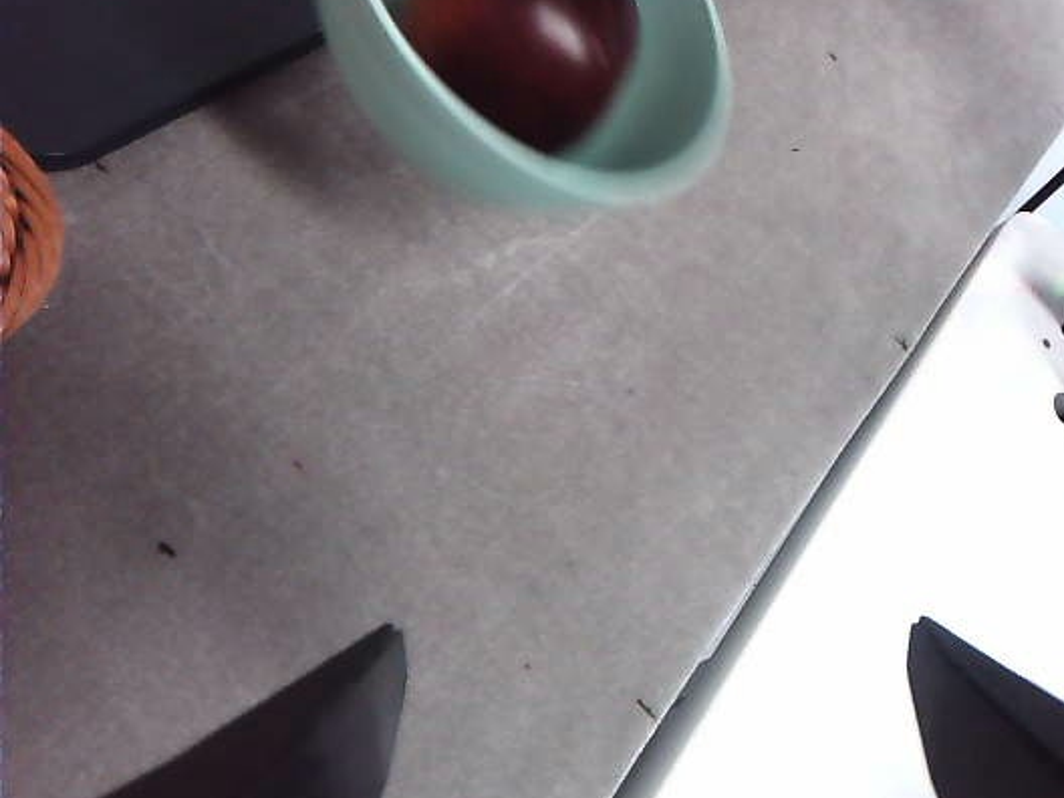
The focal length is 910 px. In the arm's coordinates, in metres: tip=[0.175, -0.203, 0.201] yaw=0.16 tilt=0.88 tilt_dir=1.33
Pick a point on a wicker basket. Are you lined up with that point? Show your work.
Wicker basket: at (29, 204)
Spot straight below the gripper: (402, 758)
Offset right in the image ≈ -0.113 m
Offset up in the image ≈ 0.111 m
Image right, in the arm's axes = (cos(yaw), sin(yaw)) = (cos(0.16), sin(0.16)) = (0.987, 0.159)
Image up, in the arm's axes = (-sin(yaw), cos(yaw)) = (-0.159, 0.987)
Move = offset right × image right + offset up × image up = -0.113 × (0.987, 0.159) + 0.111 × (-0.159, 0.987) = (-0.129, 0.092) m
New position = tip + move = (0.175, -0.203) + (-0.129, 0.092) = (0.046, -0.111) m
Distance to move = √((-0.129)² + 0.092²) = 0.158 m
Lined up (within 0.02 m)? 0.158 ≥ 0.02, so no
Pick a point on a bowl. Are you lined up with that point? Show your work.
Bowl: at (655, 142)
Spot straight below the gripper: (402, 758)
Offset right in the image ≈ 0.045 m
Offset up in the image ≈ 0.185 m
Image right, in the arm's axes = (cos(yaw), sin(yaw)) = (cos(0.16), sin(0.16)) = (0.987, 0.159)
Image up, in the arm's axes = (-sin(yaw), cos(yaw)) = (-0.159, 0.987)
Move = offset right × image right + offset up × image up = 0.045 × (0.987, 0.159) + 0.185 × (-0.159, 0.987) = (0.015, 0.190) m
New position = tip + move = (0.175, -0.203) + (0.015, 0.190) = (0.190, -0.013) m
Distance to move = √(0.015² + 0.190²) = 0.191 m
Lined up (within 0.02 m)? 0.191 ≥ 0.02, so no
